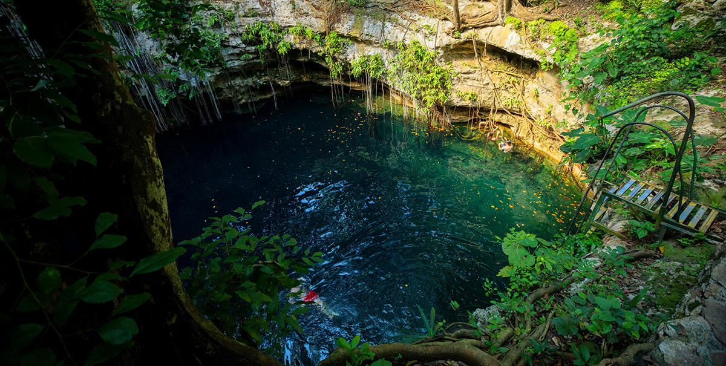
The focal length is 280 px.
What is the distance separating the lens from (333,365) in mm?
2029

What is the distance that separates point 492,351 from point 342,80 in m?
10.5

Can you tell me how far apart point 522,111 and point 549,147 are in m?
1.29

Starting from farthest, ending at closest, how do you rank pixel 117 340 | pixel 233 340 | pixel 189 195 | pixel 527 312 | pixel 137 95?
pixel 137 95
pixel 189 195
pixel 527 312
pixel 233 340
pixel 117 340

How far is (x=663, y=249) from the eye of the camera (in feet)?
10.1

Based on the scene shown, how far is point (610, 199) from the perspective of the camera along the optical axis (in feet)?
12.1

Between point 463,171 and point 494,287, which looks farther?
point 463,171

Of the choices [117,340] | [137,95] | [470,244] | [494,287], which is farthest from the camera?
[137,95]

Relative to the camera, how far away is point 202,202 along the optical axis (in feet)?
20.0

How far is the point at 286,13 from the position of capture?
9492 mm

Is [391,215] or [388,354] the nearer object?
[388,354]

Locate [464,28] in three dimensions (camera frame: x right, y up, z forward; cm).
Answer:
(279, 422, 770)

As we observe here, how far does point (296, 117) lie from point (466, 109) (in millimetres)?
5688

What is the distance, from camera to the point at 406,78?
8969mm

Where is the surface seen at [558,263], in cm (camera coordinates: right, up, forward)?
(207, -85, 299)

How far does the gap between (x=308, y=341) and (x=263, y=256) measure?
1862 mm

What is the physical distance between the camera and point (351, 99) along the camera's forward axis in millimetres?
10969

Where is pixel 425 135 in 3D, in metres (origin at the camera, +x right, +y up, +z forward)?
(1.88, 1.43, 8.54)

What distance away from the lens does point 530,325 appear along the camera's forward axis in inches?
104

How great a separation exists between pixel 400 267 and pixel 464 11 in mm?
7505

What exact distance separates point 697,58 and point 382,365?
6913 millimetres

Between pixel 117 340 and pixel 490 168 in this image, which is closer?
pixel 117 340

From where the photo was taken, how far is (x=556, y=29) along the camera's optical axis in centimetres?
632
